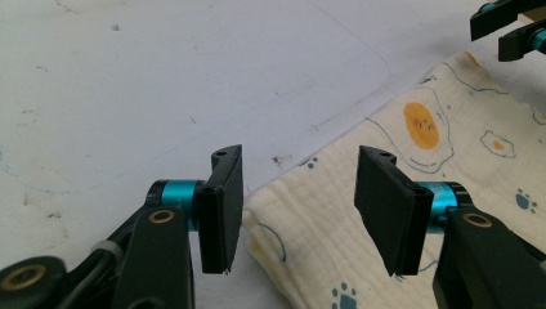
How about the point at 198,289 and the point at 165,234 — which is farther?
the point at 198,289

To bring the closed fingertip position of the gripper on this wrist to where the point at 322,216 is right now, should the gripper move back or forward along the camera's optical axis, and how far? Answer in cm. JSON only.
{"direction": "forward", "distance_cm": 3.8}

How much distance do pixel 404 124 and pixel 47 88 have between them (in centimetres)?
23.3

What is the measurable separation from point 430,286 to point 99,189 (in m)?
0.178

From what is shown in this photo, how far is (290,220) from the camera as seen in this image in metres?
0.140

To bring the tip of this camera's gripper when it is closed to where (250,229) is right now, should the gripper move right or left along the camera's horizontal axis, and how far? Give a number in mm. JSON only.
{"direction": "left", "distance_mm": 21}

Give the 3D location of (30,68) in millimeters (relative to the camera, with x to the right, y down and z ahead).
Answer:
(-145, -51, 166)

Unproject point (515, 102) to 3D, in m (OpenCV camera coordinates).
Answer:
(0.251, -0.053, 0.284)

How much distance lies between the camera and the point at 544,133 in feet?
0.869

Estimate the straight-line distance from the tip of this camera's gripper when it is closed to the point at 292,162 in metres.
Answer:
0.061

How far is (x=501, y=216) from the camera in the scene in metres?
0.190

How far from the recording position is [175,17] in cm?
23.0

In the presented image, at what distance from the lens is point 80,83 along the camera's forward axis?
0.169 m

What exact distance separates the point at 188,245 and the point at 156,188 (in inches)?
1.07

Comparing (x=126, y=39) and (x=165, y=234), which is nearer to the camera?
(x=165, y=234)

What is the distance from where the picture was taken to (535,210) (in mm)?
202

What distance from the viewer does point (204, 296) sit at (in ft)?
0.397

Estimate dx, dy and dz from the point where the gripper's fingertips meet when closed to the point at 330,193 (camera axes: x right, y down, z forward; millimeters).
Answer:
(23, 16, 47)

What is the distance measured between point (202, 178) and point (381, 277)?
109 millimetres

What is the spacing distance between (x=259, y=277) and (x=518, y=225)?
0.184 meters

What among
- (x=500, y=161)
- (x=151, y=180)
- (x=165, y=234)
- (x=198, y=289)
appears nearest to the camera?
(x=165, y=234)

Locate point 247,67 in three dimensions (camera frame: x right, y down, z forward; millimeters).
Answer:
(-18, -66, 215)

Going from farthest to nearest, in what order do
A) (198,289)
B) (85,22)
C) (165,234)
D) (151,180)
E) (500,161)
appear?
(500,161) > (85,22) > (151,180) > (198,289) > (165,234)

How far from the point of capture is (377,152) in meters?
0.099

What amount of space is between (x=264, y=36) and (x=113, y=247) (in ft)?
0.727

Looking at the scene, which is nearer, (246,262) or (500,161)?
(246,262)

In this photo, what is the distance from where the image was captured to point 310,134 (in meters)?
0.191
